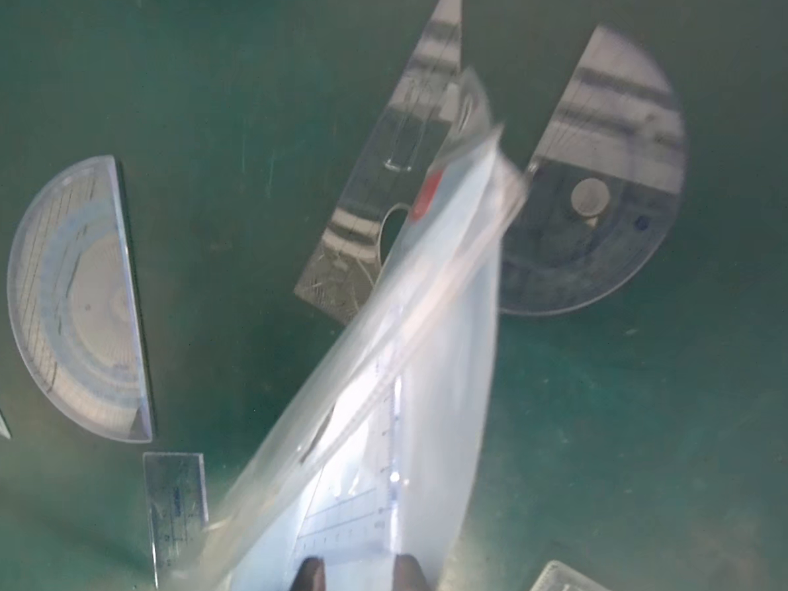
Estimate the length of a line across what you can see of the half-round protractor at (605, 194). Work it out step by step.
Real size ≈ 5.0 cm
Edge pixels: (532, 158), (671, 226)
Size in the image = √((671 - 532)² + (226 - 158)²) = 155 px
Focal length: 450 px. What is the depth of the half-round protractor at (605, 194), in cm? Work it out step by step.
Depth = focal length × real size / size in the image = 450 × 5.0 / 155 = 14.5 cm
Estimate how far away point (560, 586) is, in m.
0.163
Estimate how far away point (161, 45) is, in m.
0.167
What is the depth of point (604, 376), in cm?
15.4
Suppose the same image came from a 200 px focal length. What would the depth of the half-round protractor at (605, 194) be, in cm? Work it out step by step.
Depth = focal length × real size / size in the image = 200 × 5.0 / 155 = 6.5 cm
